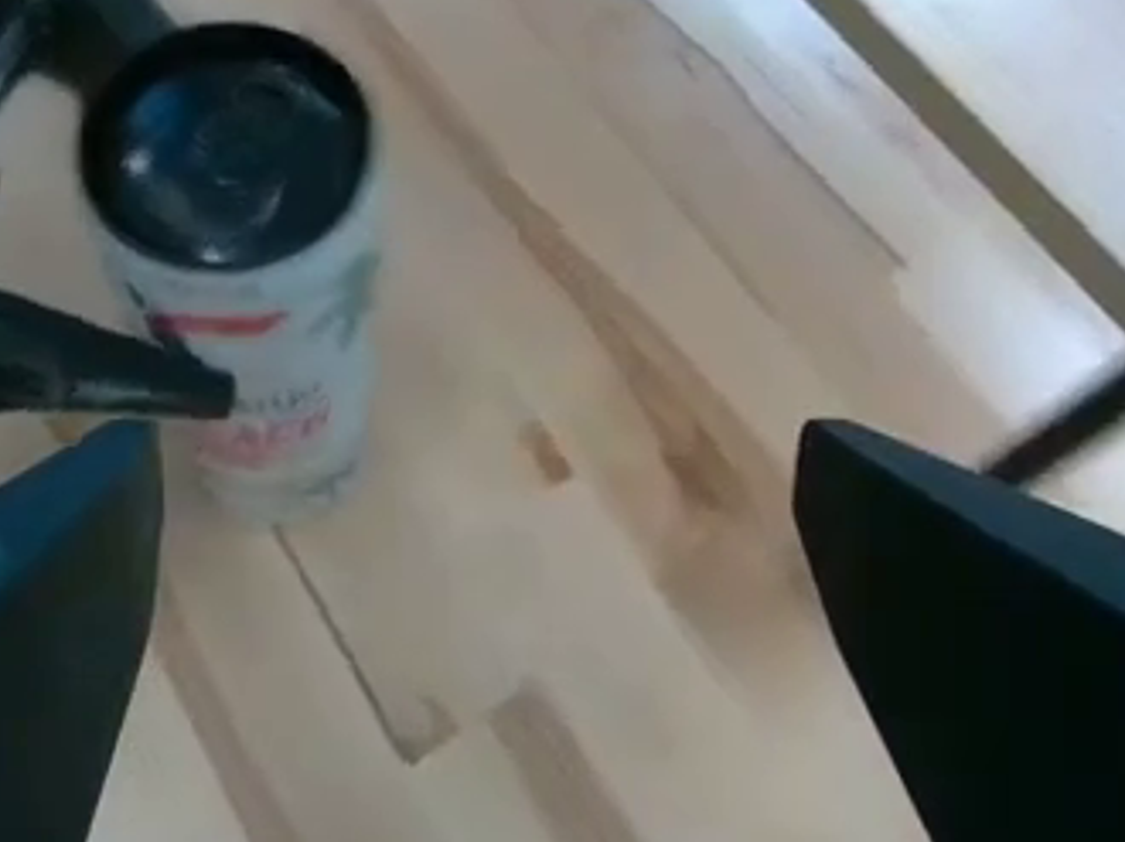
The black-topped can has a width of 0.052 m.
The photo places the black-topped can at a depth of 0.214 m.
